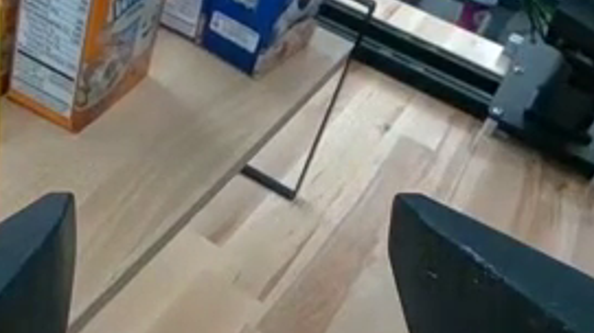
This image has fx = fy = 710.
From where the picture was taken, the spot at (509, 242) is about 94 millimeters away.
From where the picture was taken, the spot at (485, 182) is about 676 millimeters away.
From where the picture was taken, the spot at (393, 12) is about 878 millimeters away.
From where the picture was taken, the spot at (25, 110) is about 338 millimeters away.
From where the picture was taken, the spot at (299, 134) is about 647 millimeters away.
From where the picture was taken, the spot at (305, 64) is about 450 millimeters away.
